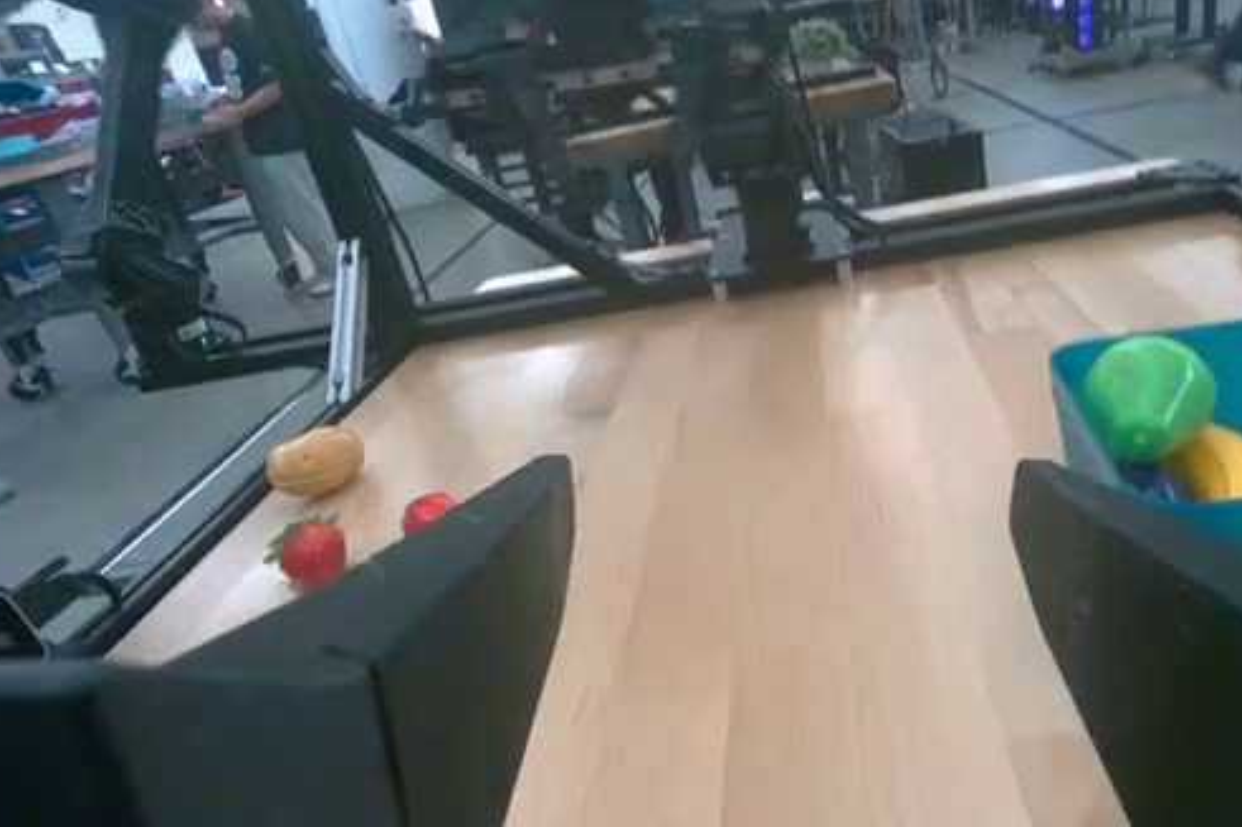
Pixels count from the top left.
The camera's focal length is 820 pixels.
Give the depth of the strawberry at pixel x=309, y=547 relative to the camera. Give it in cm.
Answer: 42.1 centimeters
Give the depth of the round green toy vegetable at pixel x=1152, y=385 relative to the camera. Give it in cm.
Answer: 32.0 centimeters
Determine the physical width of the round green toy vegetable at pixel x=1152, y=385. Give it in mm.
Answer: 49 millimeters
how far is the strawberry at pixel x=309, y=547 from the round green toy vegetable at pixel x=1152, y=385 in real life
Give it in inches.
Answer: 15.9 inches
